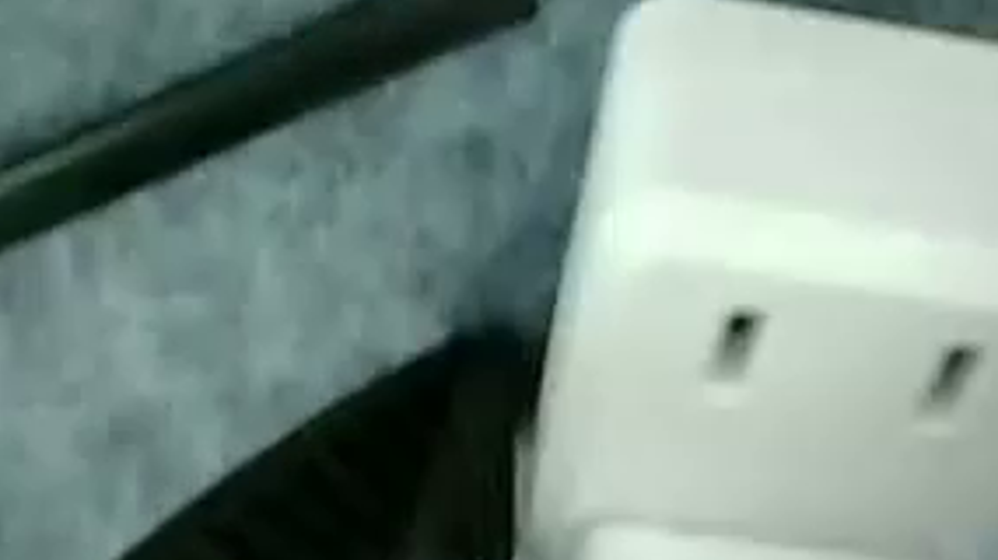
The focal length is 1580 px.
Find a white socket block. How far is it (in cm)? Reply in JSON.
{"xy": [852, 278], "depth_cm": 8.0}
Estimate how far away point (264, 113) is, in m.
0.097
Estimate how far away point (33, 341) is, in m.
0.108
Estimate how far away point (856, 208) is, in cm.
8.1
